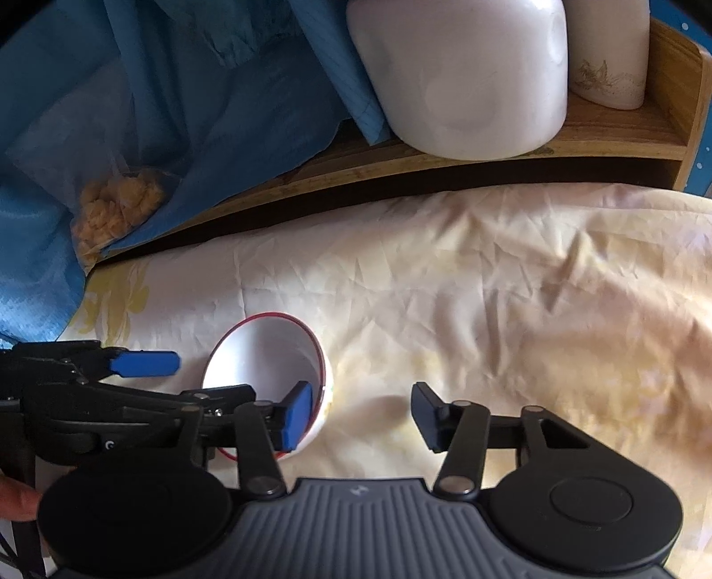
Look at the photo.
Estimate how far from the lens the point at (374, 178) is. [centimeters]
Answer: about 20.1 centimeters
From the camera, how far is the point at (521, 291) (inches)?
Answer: about 6.6 inches
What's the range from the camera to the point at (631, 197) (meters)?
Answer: about 0.150 meters
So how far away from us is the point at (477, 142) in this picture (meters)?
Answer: about 0.139 meters
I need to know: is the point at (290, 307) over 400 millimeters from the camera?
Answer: no
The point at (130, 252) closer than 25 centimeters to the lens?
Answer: no
